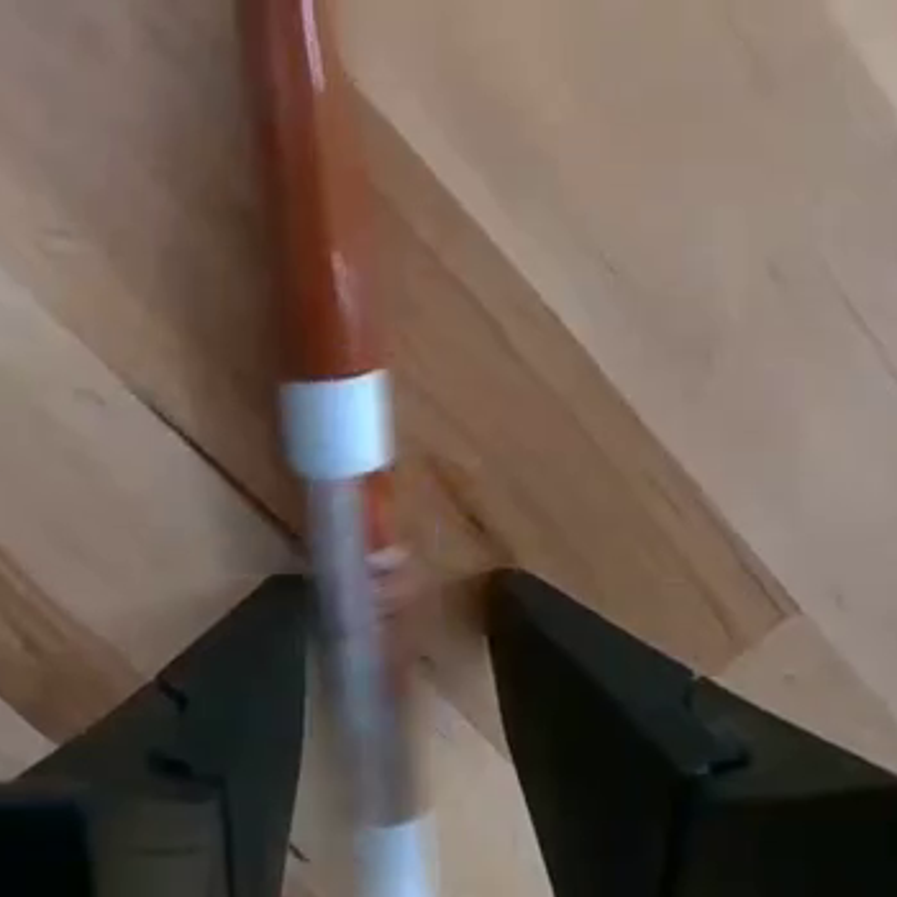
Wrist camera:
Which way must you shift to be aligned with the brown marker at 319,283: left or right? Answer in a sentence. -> To bring the tool in line with the brown marker at 319,283, nudge it left.
